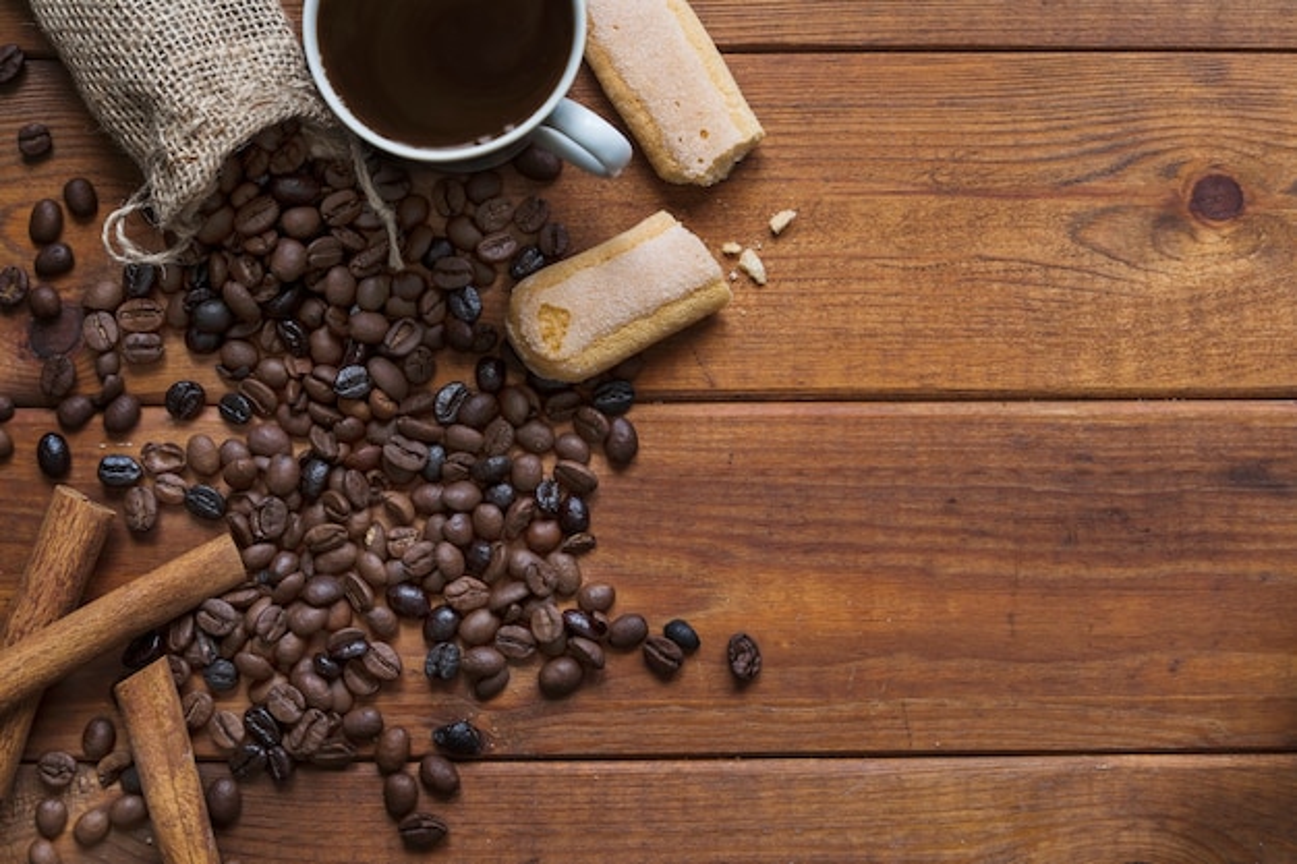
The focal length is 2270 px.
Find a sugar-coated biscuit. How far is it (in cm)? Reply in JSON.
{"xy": [614, 299], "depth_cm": 55.2}
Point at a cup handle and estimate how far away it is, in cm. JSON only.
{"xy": [583, 139], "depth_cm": 52.8}
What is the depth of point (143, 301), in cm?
56.0
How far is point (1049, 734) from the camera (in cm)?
57.1
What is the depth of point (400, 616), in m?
0.562
